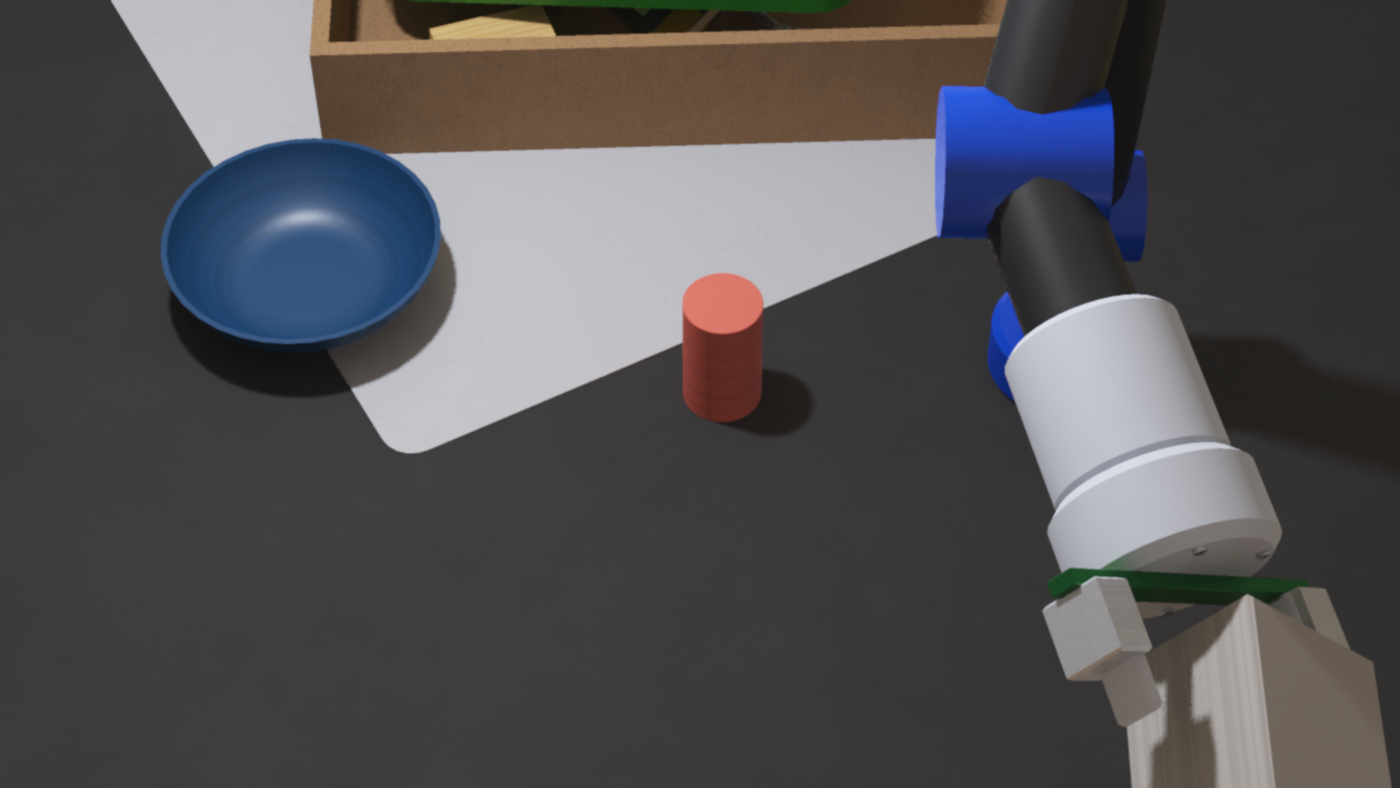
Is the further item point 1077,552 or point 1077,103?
point 1077,103

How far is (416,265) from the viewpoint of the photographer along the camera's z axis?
144.8 centimetres

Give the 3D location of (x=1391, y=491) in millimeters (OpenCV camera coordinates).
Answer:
(341, 48, 1376)

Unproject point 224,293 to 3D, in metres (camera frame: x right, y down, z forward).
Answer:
(-0.247, -0.052, 1.450)

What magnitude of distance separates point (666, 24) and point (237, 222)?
0.267 m

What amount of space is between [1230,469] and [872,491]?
1.590 ft

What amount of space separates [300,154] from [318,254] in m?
0.056

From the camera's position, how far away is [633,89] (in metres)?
1.493

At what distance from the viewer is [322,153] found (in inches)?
58.33

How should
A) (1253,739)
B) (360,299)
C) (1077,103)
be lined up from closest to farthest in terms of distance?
(1253,739), (1077,103), (360,299)

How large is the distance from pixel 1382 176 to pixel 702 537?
441 mm

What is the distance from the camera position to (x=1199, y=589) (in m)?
0.911

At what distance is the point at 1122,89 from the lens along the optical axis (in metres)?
1.230

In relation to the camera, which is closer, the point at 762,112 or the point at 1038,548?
the point at 1038,548

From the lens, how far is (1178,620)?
132.7cm

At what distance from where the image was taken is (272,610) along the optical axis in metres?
1.332

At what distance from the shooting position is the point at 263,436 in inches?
55.09
